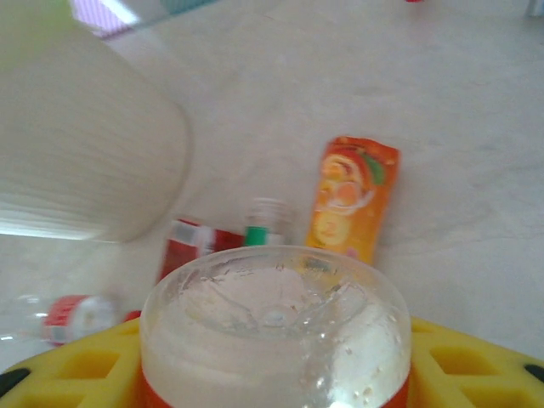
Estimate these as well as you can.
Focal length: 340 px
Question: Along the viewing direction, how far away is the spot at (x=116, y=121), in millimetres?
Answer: Roughly 319 mm.

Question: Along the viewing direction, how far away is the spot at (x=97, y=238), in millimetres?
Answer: Roughly 401 mm.

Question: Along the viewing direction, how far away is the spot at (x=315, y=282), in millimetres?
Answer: Roughly 86 mm.

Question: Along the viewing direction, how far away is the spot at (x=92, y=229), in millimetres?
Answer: Roughly 372 mm.

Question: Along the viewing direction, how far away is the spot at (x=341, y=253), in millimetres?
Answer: Roughly 248 mm.

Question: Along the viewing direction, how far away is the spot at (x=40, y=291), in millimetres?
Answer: Roughly 497 mm.

